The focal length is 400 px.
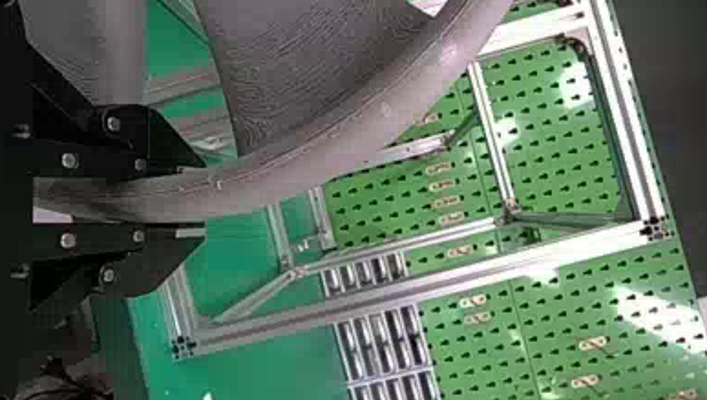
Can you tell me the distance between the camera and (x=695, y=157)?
1.150 m

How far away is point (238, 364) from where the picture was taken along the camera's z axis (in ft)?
1.560

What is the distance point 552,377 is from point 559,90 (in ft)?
2.742

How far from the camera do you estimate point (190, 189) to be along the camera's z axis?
4.17 inches

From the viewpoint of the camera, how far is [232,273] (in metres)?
0.522

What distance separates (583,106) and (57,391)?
4.751ft

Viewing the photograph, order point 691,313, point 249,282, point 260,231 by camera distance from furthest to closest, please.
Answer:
1. point 691,313
2. point 260,231
3. point 249,282

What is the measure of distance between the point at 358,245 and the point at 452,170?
0.353 meters

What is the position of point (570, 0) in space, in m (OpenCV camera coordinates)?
(0.185, -0.170, 0.328)

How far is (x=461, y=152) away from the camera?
115.3 cm

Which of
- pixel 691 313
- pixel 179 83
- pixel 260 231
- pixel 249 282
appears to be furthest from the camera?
pixel 691 313

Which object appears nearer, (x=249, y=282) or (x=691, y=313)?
(x=249, y=282)

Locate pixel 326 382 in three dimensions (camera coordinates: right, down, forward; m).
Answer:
(-0.058, 0.392, 0.843)

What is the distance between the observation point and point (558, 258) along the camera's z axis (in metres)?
0.325

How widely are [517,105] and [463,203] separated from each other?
0.331 meters

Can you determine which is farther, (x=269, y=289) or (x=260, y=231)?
(x=260, y=231)

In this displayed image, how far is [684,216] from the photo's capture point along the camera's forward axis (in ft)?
3.769

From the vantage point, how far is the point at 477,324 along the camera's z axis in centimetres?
114.0

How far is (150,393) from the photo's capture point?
0.313 meters

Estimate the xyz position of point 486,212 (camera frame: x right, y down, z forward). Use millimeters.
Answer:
(390, 38, 1143)

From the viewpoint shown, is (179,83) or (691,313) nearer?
(179,83)

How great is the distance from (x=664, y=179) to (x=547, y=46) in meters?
0.535

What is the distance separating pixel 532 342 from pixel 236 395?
96.0 centimetres
